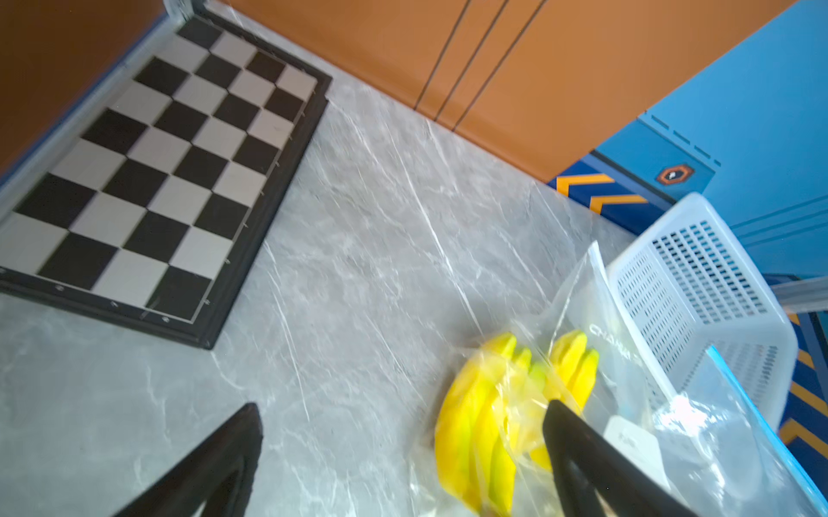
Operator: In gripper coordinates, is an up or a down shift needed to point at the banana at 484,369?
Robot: Down
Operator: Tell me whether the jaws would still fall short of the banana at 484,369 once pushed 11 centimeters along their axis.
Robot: Yes
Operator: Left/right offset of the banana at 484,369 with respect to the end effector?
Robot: 8.1 centimeters right
